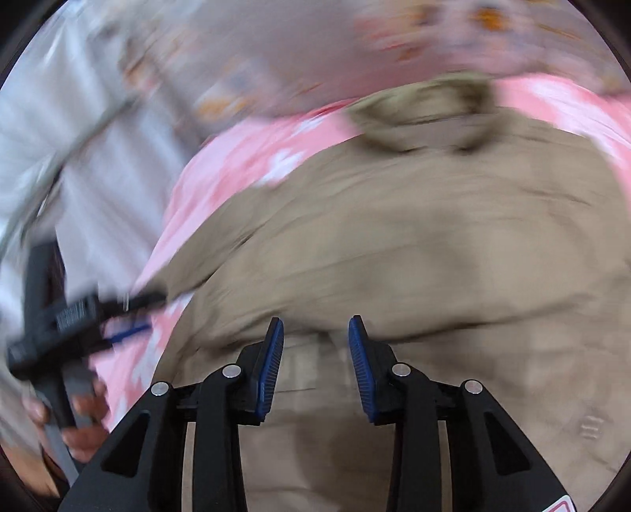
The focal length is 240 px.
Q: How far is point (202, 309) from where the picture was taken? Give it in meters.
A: 0.280 m or so.
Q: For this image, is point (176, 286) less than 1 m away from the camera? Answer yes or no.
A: Yes
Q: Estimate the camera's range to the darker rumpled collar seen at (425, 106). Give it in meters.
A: I'd estimate 0.293 m.
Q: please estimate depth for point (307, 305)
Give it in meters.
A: Around 0.205 m.
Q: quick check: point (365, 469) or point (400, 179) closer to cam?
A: Looks like point (365, 469).
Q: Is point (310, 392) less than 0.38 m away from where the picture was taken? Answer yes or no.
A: Yes
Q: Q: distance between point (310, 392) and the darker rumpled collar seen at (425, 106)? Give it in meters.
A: Just about 0.400 m.
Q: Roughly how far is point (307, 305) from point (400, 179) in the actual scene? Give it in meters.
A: Around 0.170 m.
